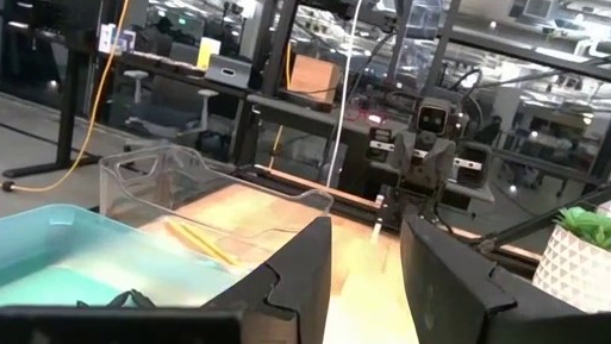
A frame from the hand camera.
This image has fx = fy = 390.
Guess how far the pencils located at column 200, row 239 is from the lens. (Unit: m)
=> approx. 0.542 meters
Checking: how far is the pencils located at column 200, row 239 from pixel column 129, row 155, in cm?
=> approx. 14.5 centimeters
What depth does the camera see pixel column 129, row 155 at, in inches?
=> approx. 19.6 inches
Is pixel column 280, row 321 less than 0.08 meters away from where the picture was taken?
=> yep
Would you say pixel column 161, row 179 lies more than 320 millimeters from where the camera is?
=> yep
